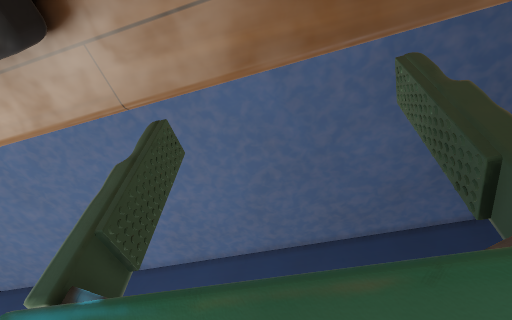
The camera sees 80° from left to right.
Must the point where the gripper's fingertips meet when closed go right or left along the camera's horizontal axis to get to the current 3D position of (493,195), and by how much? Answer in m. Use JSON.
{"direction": "right", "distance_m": 0.050}

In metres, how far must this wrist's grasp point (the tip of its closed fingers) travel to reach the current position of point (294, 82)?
0.91

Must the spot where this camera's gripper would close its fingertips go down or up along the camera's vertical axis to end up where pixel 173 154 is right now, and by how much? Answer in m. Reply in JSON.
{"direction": "down", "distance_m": 0.020}

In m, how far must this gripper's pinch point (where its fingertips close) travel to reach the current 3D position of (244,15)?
0.10

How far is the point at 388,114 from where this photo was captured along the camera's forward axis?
107.3 centimetres

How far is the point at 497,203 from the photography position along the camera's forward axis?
0.08 m

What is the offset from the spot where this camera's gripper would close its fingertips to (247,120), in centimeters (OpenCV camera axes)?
(-4.1, -12.0, 97.0)

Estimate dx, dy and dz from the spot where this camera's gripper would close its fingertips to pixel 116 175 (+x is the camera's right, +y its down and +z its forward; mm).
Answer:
(-63, 29, -26)

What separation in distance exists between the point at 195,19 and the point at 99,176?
1.28 m

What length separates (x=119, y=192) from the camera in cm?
10.9

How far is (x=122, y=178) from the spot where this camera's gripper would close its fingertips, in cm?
7.3

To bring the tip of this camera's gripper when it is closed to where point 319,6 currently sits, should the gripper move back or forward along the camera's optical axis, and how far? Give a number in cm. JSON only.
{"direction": "forward", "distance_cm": 5.4}

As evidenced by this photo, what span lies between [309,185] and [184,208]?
0.58 metres

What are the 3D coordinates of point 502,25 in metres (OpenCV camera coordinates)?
(0.708, -0.386, 0.884)

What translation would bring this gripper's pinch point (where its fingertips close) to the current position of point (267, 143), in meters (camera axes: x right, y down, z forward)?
(0.034, -0.040, 1.027)

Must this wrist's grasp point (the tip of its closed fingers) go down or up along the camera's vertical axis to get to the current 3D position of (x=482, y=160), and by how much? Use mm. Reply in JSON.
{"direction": "down", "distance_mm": 23}

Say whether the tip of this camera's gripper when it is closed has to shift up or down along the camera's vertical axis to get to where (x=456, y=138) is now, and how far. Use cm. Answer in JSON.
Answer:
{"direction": "down", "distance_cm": 1.7}

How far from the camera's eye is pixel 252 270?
1.50m

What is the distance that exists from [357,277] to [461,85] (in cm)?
8.1

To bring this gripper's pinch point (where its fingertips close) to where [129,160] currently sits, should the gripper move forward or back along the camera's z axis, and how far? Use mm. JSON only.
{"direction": "back", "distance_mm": 20}
